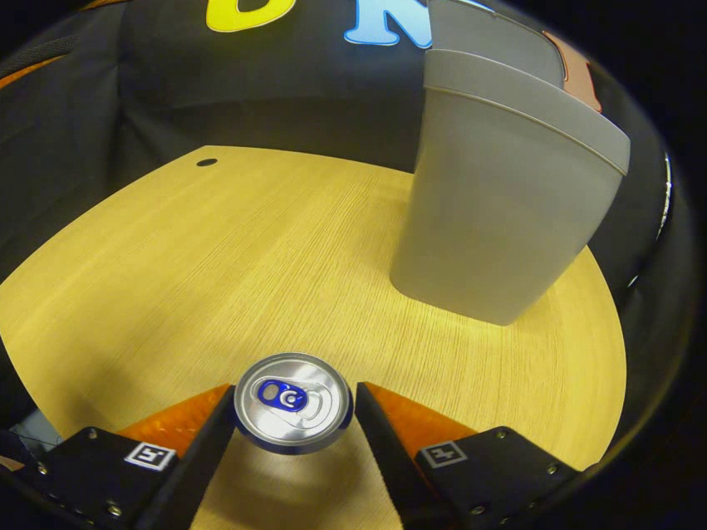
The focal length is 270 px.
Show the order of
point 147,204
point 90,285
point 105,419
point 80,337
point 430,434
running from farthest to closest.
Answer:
point 147,204
point 90,285
point 80,337
point 105,419
point 430,434

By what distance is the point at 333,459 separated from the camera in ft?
0.49

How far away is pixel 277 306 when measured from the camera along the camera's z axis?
0.25m

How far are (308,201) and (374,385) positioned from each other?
348 millimetres

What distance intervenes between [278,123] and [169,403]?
681mm

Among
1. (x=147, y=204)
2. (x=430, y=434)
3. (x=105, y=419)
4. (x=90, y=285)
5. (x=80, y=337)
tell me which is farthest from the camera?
(x=147, y=204)

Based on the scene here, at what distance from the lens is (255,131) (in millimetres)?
587

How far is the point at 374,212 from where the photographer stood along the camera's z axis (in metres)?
0.41

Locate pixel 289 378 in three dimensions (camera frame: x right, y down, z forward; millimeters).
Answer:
(-30, 64, 117)

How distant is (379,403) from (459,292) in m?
0.19

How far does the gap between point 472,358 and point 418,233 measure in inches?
6.01

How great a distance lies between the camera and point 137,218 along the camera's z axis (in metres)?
0.33

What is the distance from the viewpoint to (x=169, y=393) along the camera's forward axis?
0.16 metres

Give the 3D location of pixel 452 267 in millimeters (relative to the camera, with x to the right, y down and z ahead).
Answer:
(99, 1, 251)

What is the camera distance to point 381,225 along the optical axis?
38.5 cm

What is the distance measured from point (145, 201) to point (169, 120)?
40.5 centimetres

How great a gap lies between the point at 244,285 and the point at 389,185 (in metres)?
0.36

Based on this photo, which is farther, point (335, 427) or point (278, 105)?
point (278, 105)

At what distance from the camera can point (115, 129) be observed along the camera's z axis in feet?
1.46

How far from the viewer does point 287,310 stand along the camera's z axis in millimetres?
250

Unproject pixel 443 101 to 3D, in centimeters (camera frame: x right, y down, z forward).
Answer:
(7.5, -13.6, 15.4)

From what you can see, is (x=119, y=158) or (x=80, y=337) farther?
(x=119, y=158)

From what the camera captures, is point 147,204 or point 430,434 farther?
point 147,204
